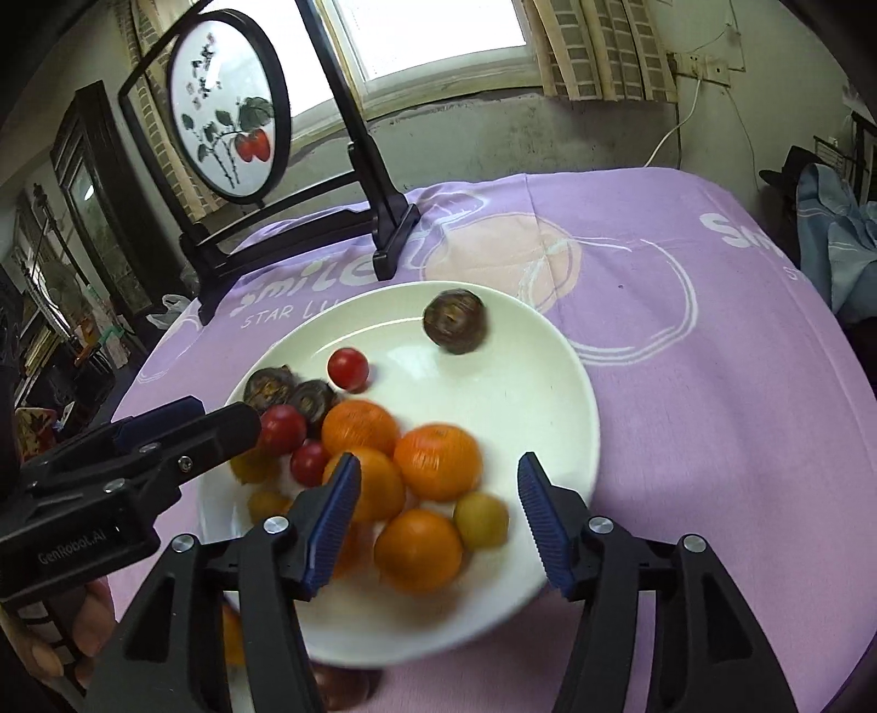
need width of the red tomato at (348, 367) Answer: The width of the red tomato at (348, 367) is 3.0 cm.
So how far is the red tomato at (348, 367) from the white plate at (522, 394)? Answer: distance from the red tomato at (348, 367) to the white plate at (522, 394) is roughly 11.5 cm
Please tell me the depth of the white plate as seen from the camera. Answer: The photo places the white plate at a depth of 19.7 cm.
